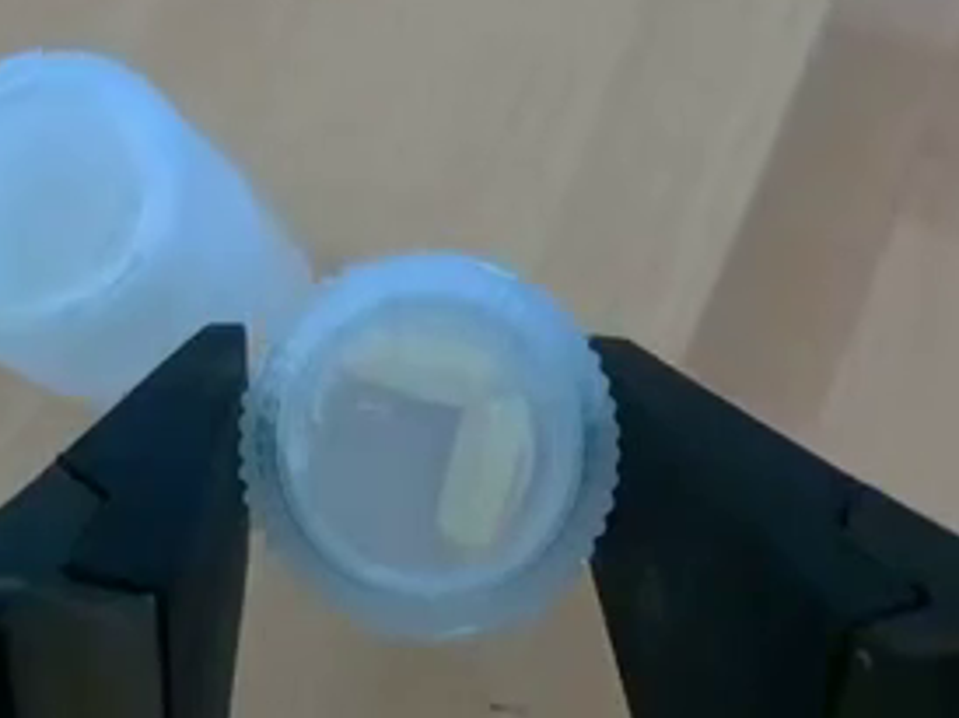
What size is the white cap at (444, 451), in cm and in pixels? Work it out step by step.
Actual span ≈ 3.1 cm
Endpoints: (296, 321), (580, 570)
Span in pixels = √((580 - 296)² + (570 - 321)²) = 378 px
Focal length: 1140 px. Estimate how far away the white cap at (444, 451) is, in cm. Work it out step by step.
Depth = focal length × actual span / span in pixels = 1140 × 3.1 / 378 = 9.3 cm
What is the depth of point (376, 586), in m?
0.092
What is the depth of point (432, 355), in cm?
9.5
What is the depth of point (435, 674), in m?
0.146
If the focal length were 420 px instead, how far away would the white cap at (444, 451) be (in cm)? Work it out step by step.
Depth = focal length × actual span / span in pixels = 420 × 3.1 / 378 = 3.4 cm
